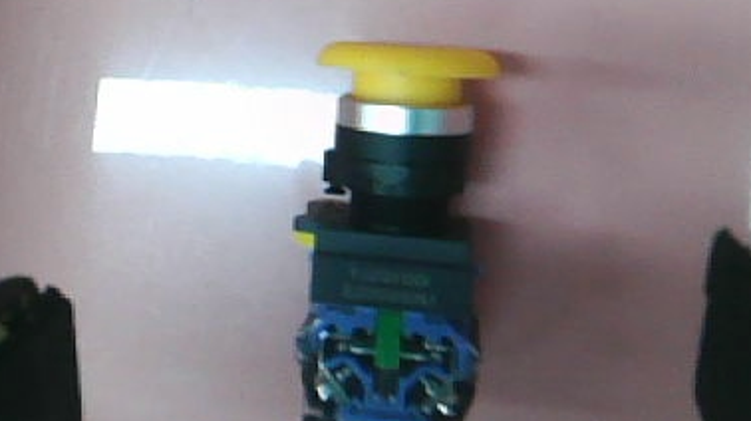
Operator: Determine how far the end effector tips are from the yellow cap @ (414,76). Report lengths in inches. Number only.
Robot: 3.3
